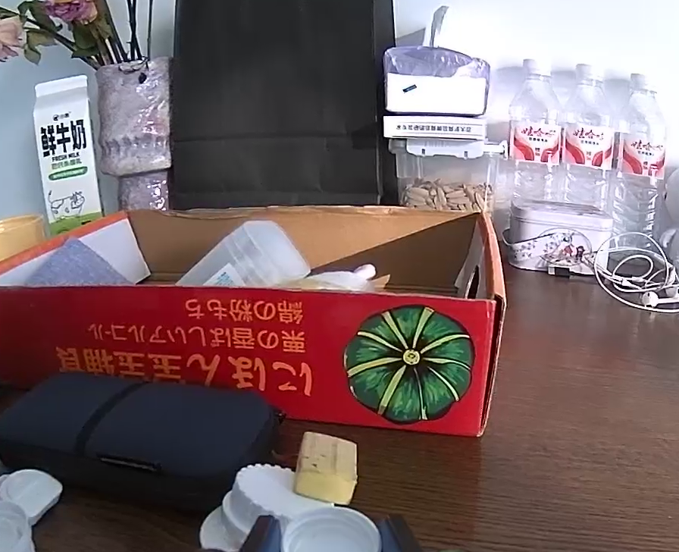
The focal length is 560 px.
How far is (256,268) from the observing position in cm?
30.1

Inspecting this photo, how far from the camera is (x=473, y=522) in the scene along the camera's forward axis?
0.201 m

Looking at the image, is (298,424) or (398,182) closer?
(298,424)

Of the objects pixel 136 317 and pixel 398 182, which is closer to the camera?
pixel 136 317

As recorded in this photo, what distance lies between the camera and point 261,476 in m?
0.194

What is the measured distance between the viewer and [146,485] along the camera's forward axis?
0.657 ft

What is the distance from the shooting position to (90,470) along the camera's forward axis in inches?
8.15

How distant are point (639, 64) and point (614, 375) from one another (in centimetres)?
45.4

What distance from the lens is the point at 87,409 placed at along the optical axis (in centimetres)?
23.1

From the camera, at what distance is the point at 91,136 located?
0.651 m

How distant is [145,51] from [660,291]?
0.635 meters

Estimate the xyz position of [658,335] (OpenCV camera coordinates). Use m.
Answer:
(0.251, 0.036, 0.393)

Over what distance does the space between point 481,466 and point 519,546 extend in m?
0.054

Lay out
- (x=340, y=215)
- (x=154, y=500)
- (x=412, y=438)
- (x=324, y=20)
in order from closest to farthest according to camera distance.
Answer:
1. (x=154, y=500)
2. (x=412, y=438)
3. (x=340, y=215)
4. (x=324, y=20)

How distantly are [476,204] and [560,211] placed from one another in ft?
0.286

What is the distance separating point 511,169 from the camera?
2.016 feet

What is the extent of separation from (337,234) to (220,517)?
0.315 meters

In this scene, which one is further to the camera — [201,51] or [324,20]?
[201,51]

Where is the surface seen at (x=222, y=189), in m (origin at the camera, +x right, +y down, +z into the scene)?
(-0.138, -0.106, 0.661)

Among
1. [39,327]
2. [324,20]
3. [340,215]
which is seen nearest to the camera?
[39,327]

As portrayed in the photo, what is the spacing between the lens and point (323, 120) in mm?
603

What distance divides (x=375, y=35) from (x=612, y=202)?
12.55 inches

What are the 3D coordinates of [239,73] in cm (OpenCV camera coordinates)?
(-11.2, -24.0, 62.1)
